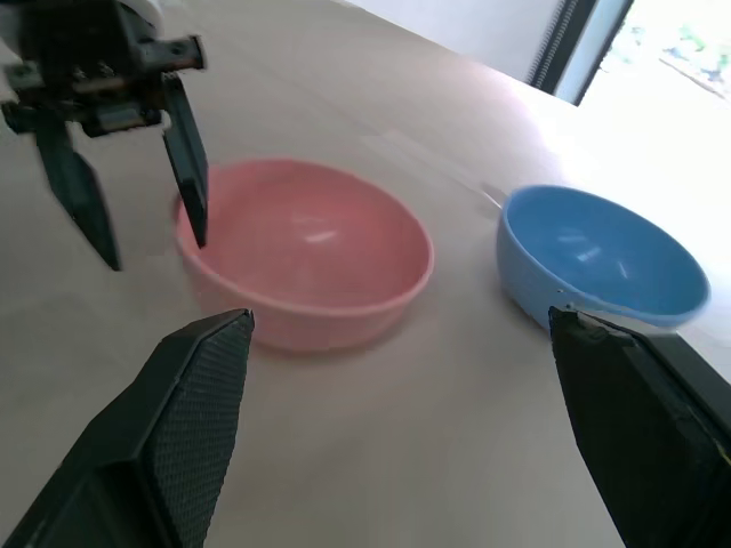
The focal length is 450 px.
How far into the scene is point (x=361, y=210), counting from the camera in inches? Return JSON. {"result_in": 11.7}
Quick one: depth of point (x=649, y=241) in inches? Return JSON. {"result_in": 12.6}
In this image, is point (x=171, y=494) over 5.1 in away from the camera? Return JSON. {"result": false}
Roughly how far is point (x=649, y=241) from point (x=361, y=210) in the actual scene in inches? Return JSON. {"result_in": 8.2}
Camera distance of point (x=656, y=228) in inches? Return JSON. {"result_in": 12.6}
Using depth, how far is point (x=79, y=308) from point (x=356, y=215) in inches? Return JSON. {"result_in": 6.6}
